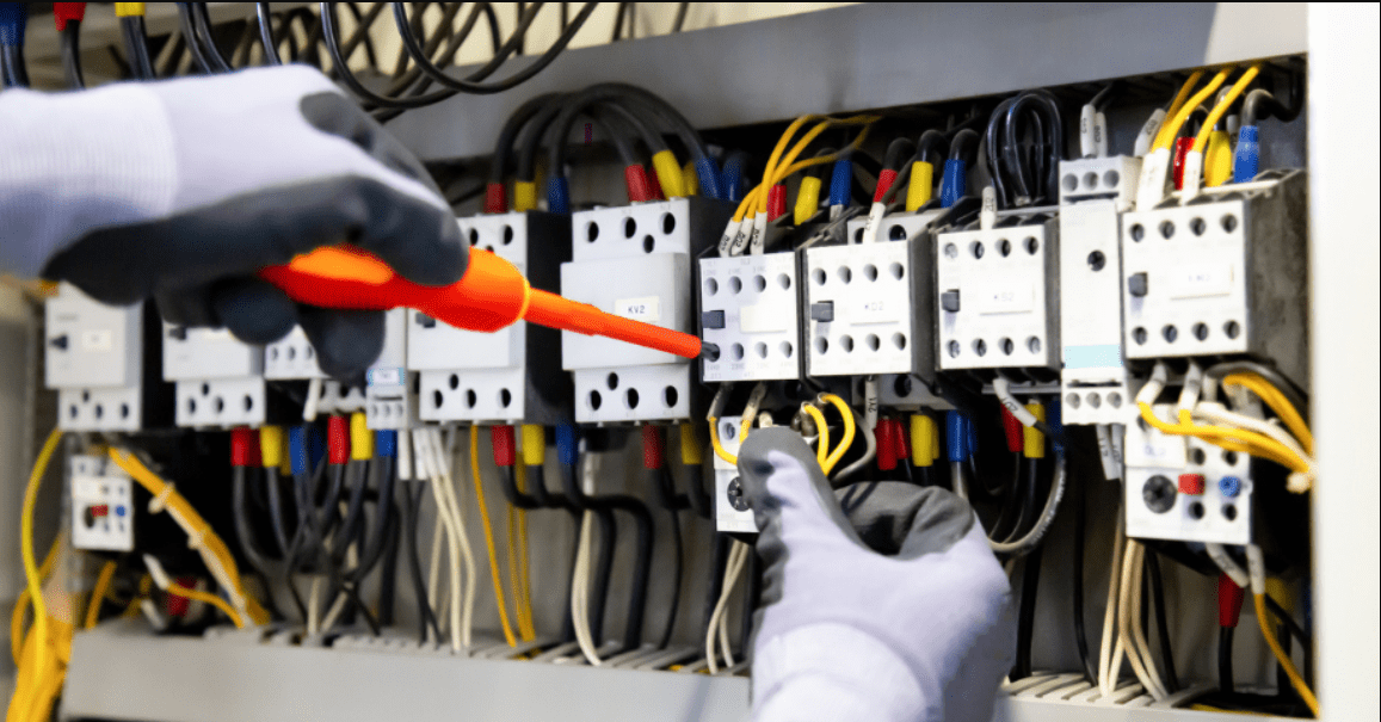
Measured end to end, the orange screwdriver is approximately 159 mm.
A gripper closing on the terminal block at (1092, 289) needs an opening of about 24 mm.
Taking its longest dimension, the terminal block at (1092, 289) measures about 102 mm.
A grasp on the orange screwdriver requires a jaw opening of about 26 mm.
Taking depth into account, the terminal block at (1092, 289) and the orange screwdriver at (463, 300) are 251 mm apart.
